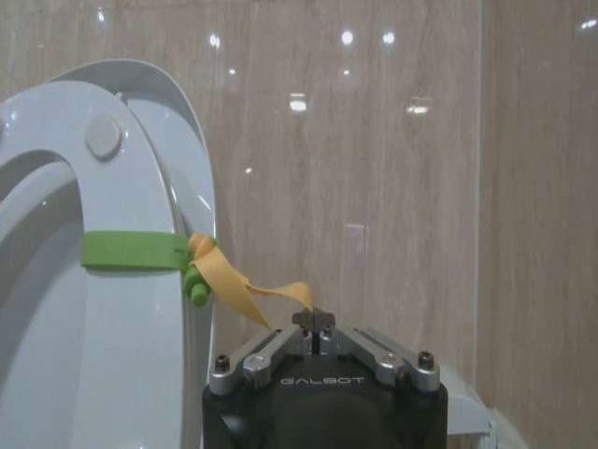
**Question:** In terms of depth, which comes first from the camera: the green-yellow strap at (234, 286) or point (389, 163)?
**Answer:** The green-yellow strap at (234, 286)

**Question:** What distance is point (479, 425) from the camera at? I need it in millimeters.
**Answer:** 367 millimeters

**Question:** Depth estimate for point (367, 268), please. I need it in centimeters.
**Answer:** 54.0 centimeters

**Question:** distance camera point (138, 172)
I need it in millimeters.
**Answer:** 238 millimeters

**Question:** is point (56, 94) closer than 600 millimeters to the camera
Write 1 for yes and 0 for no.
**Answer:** 1

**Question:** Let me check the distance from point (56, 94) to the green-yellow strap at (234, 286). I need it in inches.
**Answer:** 9.7 inches

